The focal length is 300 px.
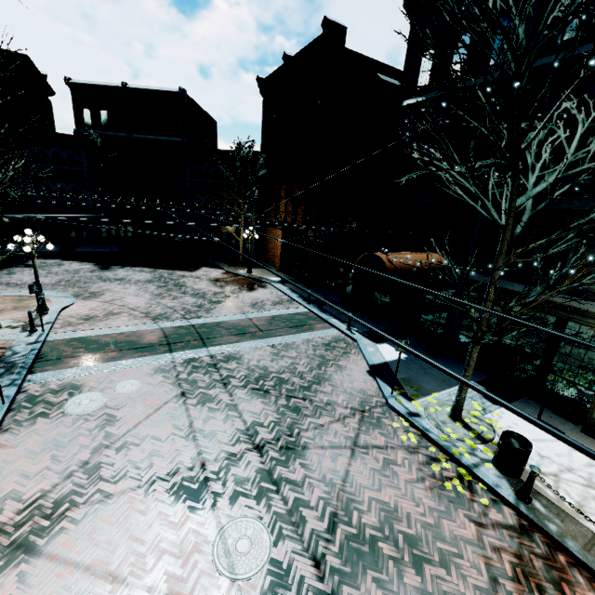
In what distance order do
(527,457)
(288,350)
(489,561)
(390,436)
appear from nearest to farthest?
(489,561), (527,457), (390,436), (288,350)

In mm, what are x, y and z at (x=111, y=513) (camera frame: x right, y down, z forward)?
(-3505, 4064, 5594)

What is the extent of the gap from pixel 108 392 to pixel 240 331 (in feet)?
19.1

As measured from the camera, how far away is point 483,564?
5293 millimetres

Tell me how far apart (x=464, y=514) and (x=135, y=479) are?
22.7 ft

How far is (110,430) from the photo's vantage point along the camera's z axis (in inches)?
295

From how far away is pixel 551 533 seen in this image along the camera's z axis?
228 inches

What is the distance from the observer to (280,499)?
20.1 feet

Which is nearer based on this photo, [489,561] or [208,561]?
[208,561]

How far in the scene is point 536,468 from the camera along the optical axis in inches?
244

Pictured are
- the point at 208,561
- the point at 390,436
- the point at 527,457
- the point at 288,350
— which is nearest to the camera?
the point at 208,561

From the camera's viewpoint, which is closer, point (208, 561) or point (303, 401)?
point (208, 561)

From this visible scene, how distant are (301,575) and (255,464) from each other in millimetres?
2363

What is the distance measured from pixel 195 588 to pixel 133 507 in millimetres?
1993

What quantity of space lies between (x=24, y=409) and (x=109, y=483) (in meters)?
3.92

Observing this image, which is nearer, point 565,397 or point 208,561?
point 208,561

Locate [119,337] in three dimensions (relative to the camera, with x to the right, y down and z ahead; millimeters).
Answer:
(-7303, 1621, 12203)

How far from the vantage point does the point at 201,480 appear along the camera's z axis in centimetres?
640

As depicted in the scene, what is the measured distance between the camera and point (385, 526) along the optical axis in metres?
5.79

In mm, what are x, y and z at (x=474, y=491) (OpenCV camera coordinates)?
(3995, 4373, 6711)

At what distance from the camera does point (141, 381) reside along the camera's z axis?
374 inches

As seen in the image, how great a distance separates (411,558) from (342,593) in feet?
4.69

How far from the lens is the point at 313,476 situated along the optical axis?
6723 millimetres
